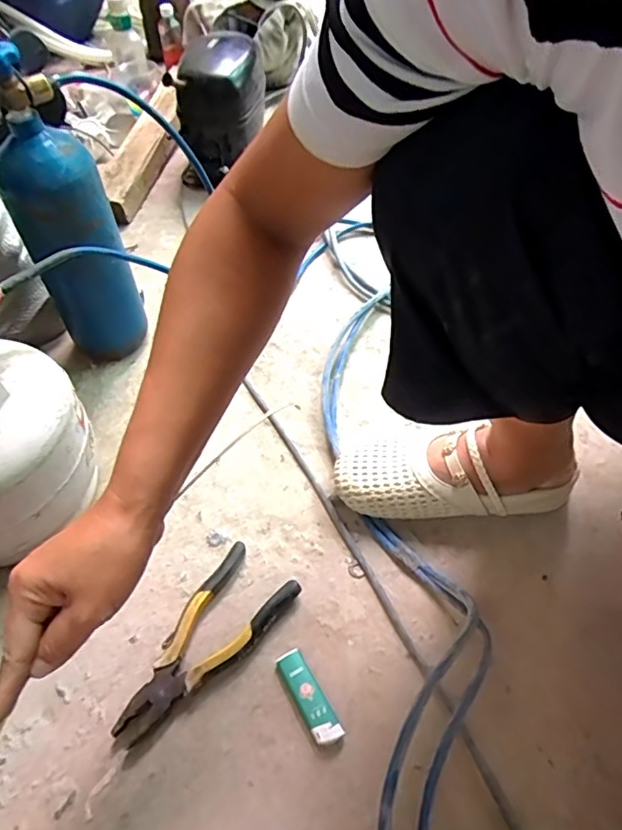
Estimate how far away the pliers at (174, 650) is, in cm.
50.6
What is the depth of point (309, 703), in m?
0.474
